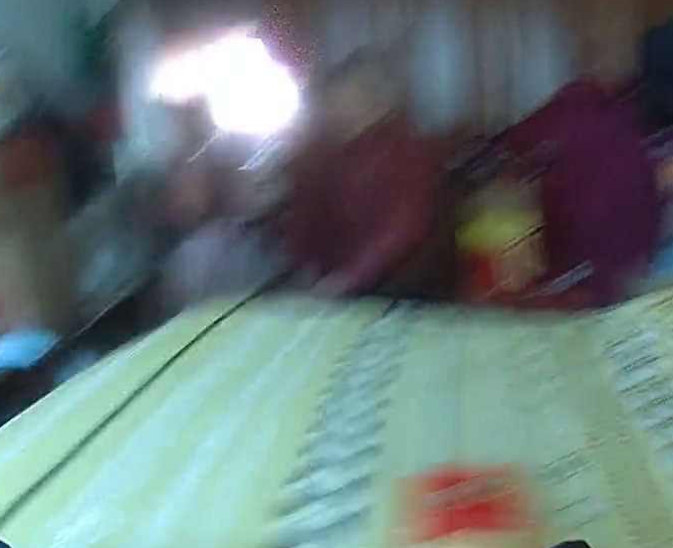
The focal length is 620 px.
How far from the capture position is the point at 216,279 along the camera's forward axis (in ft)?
8.04

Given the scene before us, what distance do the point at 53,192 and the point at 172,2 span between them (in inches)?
47.61

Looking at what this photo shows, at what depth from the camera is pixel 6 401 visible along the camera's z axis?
4.560 ft

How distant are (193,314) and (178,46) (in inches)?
62.26

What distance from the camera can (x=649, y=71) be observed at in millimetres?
1733

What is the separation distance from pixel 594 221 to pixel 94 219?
1610mm

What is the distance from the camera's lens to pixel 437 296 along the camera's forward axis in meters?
1.82

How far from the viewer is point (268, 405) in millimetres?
916

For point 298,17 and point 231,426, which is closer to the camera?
point 231,426

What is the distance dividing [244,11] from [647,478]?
2385mm

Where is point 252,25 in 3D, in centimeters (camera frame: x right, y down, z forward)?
(-32.9, -107.3, 247.7)

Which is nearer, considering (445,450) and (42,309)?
(445,450)

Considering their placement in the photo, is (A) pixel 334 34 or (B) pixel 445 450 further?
(A) pixel 334 34

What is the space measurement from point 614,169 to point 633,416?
3.193ft

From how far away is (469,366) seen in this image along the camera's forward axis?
1084 millimetres

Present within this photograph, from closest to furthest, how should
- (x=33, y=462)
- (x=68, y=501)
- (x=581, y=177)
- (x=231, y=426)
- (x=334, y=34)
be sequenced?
1. (x=68, y=501)
2. (x=33, y=462)
3. (x=231, y=426)
4. (x=581, y=177)
5. (x=334, y=34)

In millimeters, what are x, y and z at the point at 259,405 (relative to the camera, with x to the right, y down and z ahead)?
(-116, 199, 914)

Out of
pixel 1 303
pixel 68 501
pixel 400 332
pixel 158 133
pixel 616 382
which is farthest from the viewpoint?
pixel 158 133

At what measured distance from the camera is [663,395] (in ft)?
3.07

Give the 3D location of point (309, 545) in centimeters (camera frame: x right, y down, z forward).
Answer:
(-2.4, 27.2, 57.9)

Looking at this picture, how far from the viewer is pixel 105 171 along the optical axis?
2.18 meters

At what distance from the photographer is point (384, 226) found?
1573mm

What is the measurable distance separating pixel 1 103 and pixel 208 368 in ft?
3.98
